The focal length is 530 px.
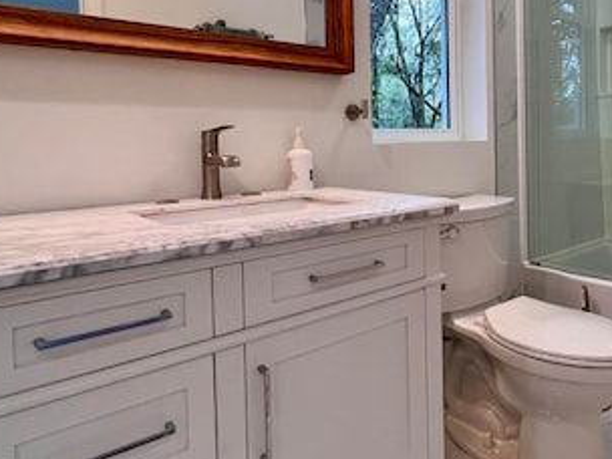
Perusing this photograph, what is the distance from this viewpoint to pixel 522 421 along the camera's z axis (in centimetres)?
155

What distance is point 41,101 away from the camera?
1.19 meters

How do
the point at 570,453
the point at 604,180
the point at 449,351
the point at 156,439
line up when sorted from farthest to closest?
the point at 604,180
the point at 449,351
the point at 570,453
the point at 156,439

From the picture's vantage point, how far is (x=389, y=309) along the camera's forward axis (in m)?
1.08

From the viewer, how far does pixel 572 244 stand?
213cm

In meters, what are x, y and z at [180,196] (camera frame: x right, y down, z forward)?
(-0.28, -0.09, 1.36)

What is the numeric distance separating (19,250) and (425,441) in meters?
0.85

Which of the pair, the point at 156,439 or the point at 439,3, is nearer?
the point at 156,439

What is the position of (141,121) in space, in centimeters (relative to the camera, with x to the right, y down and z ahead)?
(-36, -26, 129)

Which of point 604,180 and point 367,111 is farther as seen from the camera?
point 604,180

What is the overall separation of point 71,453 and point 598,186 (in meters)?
2.20

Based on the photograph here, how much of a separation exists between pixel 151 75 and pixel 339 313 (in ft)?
2.34

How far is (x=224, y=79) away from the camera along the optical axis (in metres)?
1.38

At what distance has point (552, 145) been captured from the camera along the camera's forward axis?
2117 mm

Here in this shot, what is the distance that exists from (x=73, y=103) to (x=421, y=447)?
1.04 m

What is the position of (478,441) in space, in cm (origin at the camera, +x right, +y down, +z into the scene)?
(57, 68, 173)

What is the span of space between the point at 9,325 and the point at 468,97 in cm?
172

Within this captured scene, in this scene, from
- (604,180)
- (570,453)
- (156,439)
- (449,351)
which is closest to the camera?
(156,439)

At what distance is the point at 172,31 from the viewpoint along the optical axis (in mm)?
1274

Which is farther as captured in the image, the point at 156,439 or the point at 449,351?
the point at 449,351

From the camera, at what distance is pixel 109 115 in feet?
4.10

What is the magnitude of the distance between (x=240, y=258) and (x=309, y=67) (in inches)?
29.7

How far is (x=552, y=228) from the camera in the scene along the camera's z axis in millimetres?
2138
